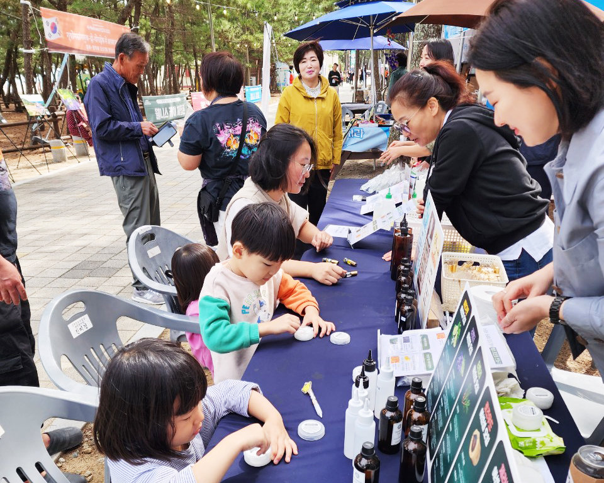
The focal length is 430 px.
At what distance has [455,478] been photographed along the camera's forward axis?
78 centimetres

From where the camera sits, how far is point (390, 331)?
1.77m

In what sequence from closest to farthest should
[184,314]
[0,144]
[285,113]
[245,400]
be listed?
1. [245,400]
2. [184,314]
3. [285,113]
4. [0,144]

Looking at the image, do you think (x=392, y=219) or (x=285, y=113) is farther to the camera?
(x=285, y=113)

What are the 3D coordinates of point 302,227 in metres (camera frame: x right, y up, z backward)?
(0.00, 0.09, -2.69)

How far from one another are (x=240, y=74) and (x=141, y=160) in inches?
50.2

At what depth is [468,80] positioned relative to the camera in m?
6.04

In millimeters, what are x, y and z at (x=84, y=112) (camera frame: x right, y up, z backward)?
(-4722, 2795, -9250)

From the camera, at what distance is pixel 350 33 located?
8.53m

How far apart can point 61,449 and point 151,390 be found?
147 cm

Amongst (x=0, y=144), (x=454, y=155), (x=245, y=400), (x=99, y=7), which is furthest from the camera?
(x=99, y=7)

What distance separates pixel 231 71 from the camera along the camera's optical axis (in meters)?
3.02

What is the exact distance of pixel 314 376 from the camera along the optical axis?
148 cm

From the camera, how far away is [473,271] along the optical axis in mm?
1833

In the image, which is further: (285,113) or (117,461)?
(285,113)

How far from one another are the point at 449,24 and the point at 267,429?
14.9ft

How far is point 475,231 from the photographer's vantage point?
2131 mm

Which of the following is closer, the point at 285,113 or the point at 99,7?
the point at 285,113

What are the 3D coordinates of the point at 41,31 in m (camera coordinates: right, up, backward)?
(-10.32, 8.32, -16.84)

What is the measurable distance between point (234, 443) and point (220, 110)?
247 cm

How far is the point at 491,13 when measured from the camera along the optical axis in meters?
1.08

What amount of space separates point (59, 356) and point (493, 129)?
6.94 ft

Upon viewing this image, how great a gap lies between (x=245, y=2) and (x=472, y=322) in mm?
23026
